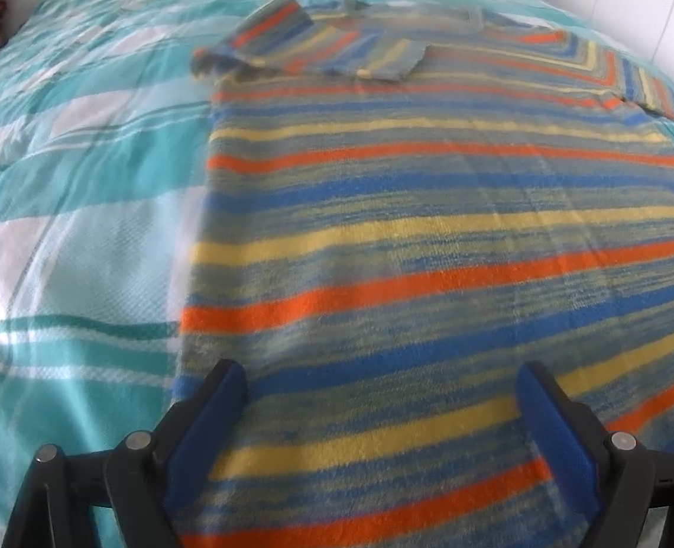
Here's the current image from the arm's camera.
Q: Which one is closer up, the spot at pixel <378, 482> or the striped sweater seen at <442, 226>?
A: The spot at pixel <378, 482>.
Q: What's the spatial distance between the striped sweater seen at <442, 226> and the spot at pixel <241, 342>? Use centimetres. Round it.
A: Approximately 9 centimetres.
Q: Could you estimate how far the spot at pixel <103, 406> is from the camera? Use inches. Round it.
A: Approximately 4 inches.
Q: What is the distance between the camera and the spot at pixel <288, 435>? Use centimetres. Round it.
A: Approximately 10 centimetres.
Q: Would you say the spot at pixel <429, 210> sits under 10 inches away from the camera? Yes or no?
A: Yes.
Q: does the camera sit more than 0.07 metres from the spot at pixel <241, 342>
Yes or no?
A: Yes.
